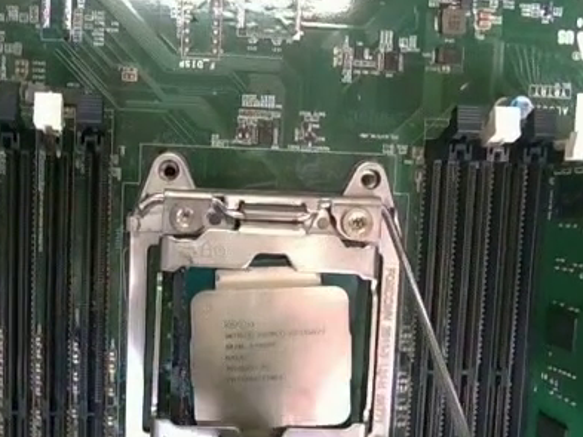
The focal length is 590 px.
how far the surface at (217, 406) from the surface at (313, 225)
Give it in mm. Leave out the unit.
56
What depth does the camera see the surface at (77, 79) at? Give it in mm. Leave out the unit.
155
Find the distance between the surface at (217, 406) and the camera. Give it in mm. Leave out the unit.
158
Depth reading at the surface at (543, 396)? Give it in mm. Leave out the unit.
170
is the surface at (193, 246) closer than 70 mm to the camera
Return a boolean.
false
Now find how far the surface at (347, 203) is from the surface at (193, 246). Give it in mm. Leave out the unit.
44
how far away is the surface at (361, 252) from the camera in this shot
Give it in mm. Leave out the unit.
165
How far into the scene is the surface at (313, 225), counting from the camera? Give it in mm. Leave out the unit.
163
